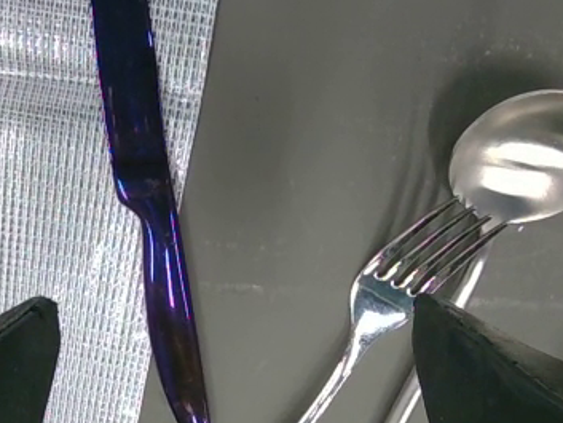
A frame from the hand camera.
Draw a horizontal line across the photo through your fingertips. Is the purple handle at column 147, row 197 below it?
No.
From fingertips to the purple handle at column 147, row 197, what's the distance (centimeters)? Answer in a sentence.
Distance from the claw tips to the purple handle at column 147, row 197 is estimated at 7cm.
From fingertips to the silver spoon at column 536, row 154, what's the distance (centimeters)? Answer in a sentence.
Distance from the claw tips to the silver spoon at column 536, row 154 is estimated at 11cm.
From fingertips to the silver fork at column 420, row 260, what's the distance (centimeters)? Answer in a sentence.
Distance from the claw tips to the silver fork at column 420, row 260 is estimated at 10cm.
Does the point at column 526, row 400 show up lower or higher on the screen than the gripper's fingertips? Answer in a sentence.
In the picture, the point at column 526, row 400 appears lower than the gripper's fingertips.
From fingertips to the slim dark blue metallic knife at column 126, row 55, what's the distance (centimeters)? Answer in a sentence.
Distance from the claw tips to the slim dark blue metallic knife at column 126, row 55 is estimated at 9cm.
